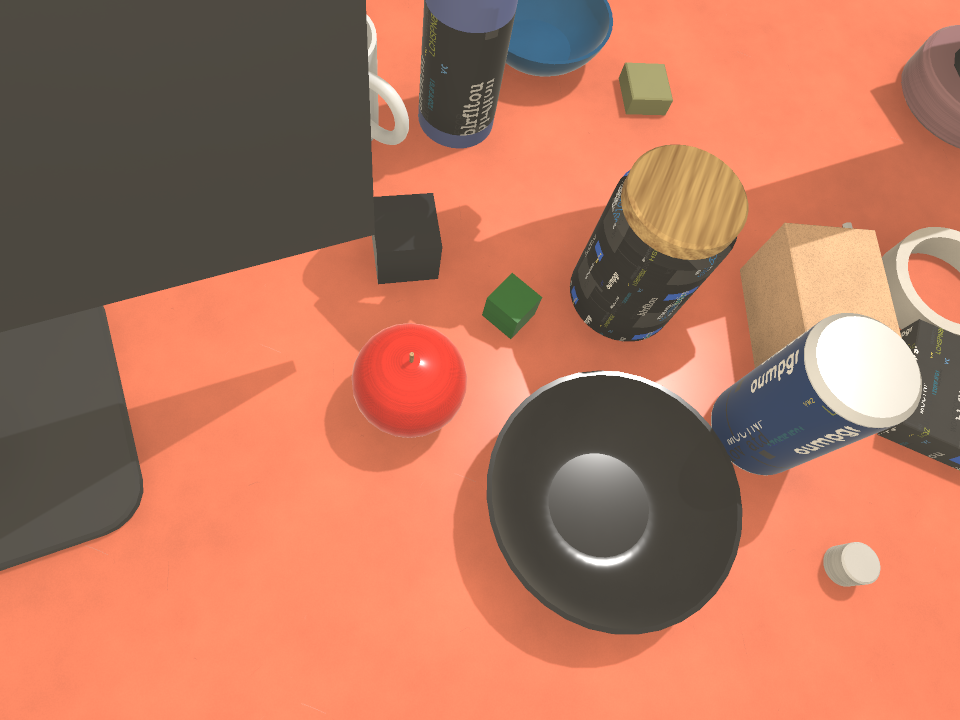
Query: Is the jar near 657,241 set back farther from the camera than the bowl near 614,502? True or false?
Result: false
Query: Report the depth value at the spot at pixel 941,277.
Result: 538 millimeters
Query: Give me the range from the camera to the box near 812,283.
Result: 440 millimeters
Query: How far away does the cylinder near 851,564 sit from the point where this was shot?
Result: 417 millimeters
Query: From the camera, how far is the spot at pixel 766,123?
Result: 578 millimeters
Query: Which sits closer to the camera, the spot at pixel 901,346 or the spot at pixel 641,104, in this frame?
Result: the spot at pixel 901,346
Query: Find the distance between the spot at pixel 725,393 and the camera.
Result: 455 millimeters
